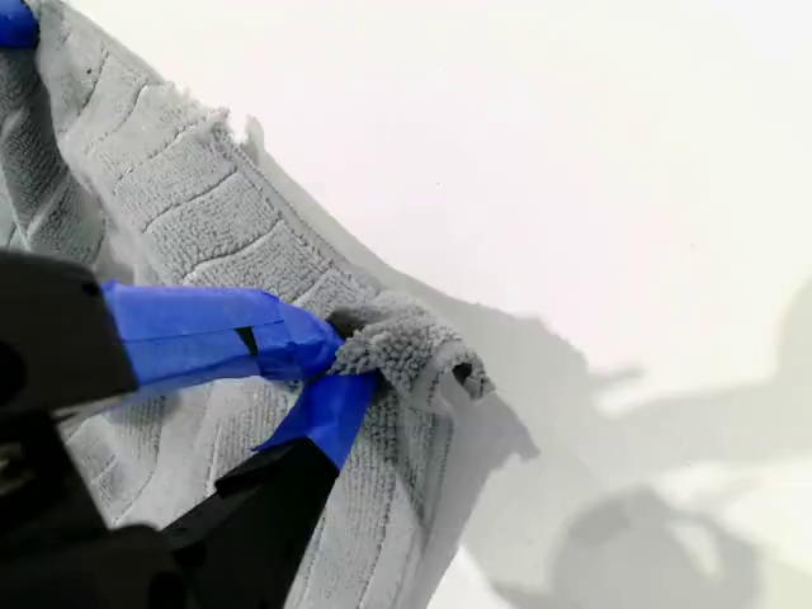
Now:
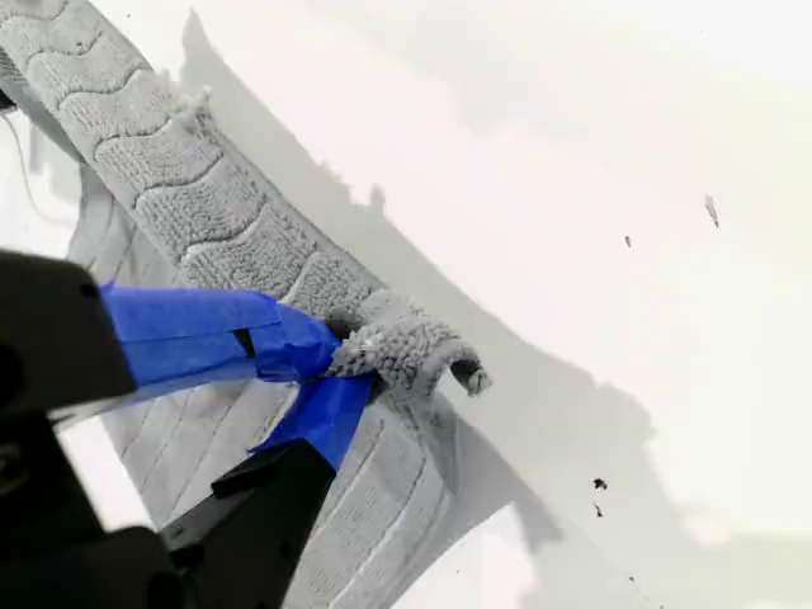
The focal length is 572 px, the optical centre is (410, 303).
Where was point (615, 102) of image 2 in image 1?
out of view
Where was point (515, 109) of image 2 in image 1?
out of view
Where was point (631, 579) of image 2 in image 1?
out of view
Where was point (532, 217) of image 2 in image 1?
out of view
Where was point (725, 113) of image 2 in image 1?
out of view
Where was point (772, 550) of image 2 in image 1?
out of view
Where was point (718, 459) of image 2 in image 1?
out of view
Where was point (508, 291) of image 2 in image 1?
out of view
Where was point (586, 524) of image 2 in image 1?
out of view
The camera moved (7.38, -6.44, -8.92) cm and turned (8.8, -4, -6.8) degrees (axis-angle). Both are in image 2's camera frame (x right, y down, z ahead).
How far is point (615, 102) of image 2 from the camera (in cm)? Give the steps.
Same point in image 1: out of view, so can't triangulate
Depth ≈ 17.5 cm
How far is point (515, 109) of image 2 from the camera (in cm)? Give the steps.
Same point in image 1: out of view, so can't triangulate
Depth ≈ 19.3 cm
